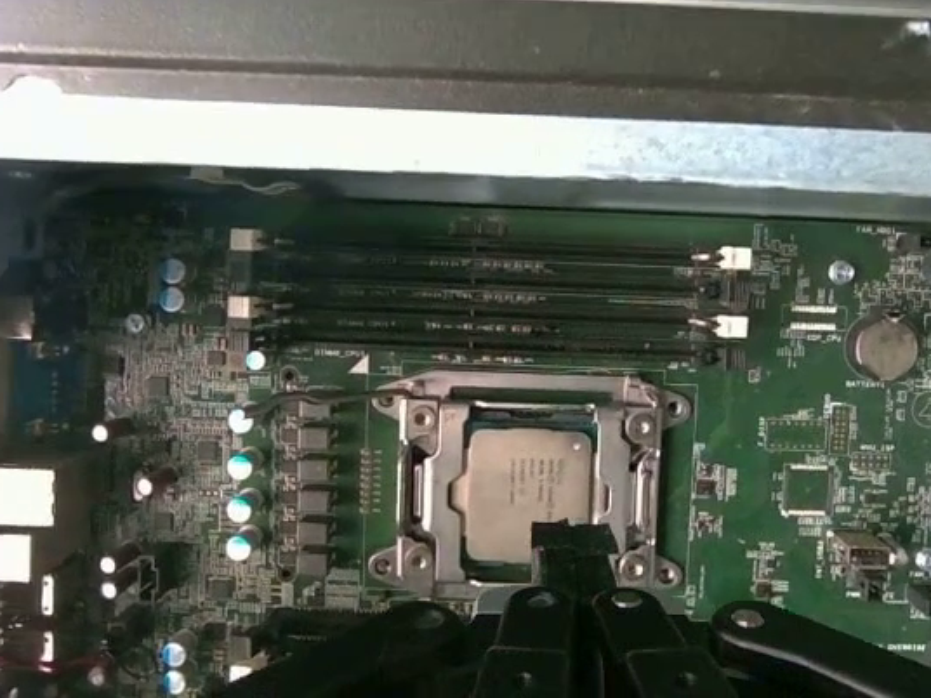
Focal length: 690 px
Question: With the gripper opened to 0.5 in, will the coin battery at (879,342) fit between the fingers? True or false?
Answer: False.

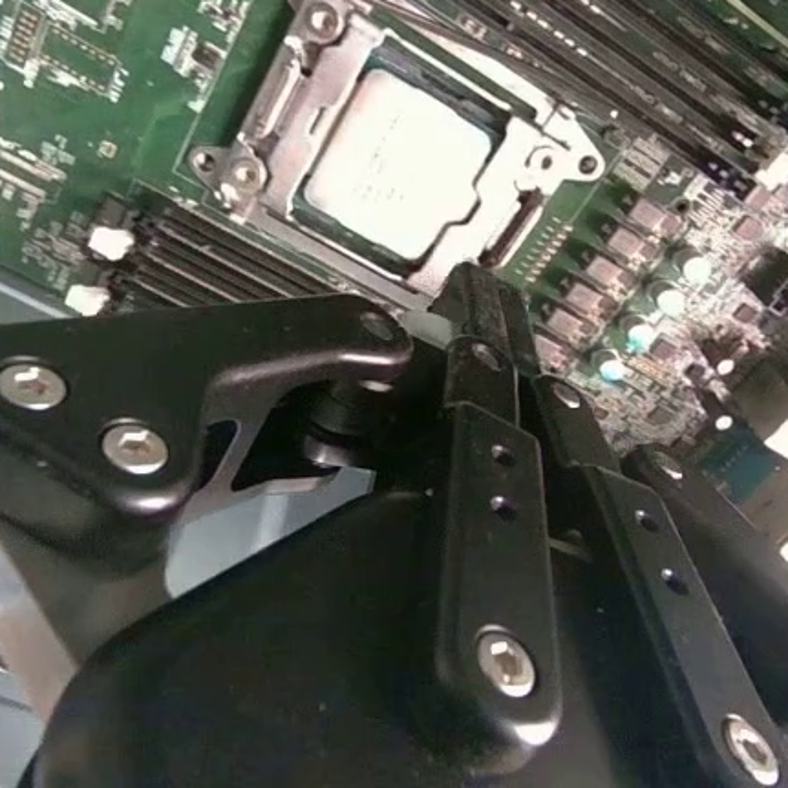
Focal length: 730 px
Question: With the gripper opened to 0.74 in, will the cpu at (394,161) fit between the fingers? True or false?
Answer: False.

